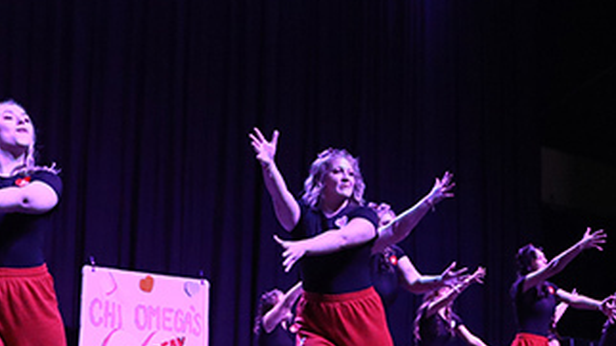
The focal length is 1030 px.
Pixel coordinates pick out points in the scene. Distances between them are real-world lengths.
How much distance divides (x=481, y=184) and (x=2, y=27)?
23.2ft

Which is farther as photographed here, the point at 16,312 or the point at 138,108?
the point at 138,108

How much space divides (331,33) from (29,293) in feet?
30.8

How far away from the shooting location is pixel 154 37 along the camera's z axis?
10.8 m

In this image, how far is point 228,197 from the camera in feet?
36.9

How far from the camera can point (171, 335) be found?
926 centimetres

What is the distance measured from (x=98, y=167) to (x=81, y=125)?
0.45m

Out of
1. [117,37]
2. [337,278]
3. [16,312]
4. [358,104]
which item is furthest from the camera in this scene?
[358,104]

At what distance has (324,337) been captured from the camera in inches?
187

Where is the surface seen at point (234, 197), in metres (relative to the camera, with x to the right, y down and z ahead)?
(-0.81, 0.28, 11.31)

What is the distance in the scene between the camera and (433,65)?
13.8 m

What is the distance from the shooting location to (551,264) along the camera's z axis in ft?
23.5

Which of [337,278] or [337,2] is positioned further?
[337,2]

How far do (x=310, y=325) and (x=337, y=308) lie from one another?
165 millimetres

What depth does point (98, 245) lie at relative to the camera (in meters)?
10.0

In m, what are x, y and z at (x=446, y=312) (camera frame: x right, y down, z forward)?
(1.11, 1.12, 8.28)

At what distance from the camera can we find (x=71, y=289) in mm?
9527

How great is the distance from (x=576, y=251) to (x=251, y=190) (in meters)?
5.46

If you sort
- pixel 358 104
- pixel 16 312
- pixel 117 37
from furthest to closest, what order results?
pixel 358 104
pixel 117 37
pixel 16 312

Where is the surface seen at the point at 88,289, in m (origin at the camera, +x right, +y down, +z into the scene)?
(-1.86, 0.99, 8.63)

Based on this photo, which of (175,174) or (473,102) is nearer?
(175,174)

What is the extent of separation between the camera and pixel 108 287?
28.9 ft

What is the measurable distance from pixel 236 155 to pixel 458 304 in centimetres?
371
